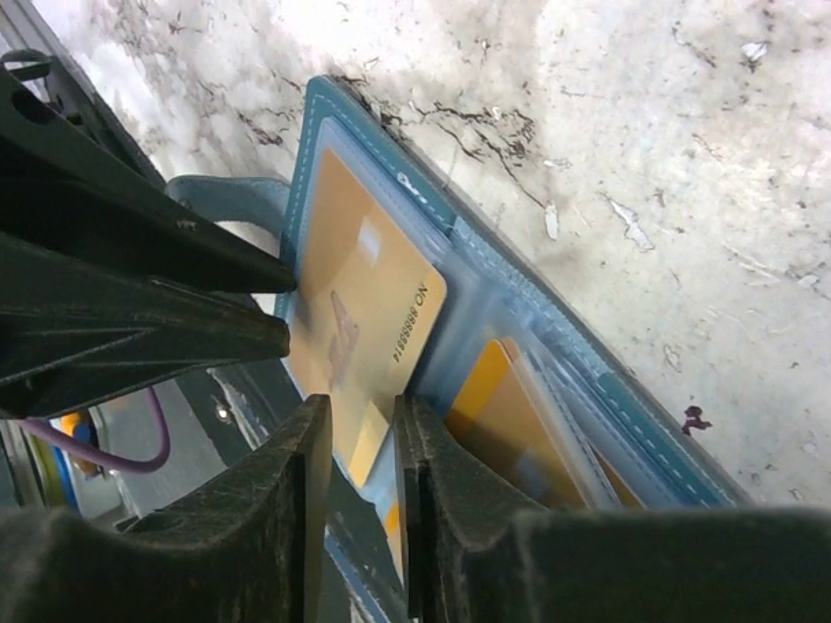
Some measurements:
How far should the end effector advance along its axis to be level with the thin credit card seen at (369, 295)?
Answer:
Moving straight along its axis, the tool tip reaches the level of the thin credit card seen at (369, 295) after 0.8in.
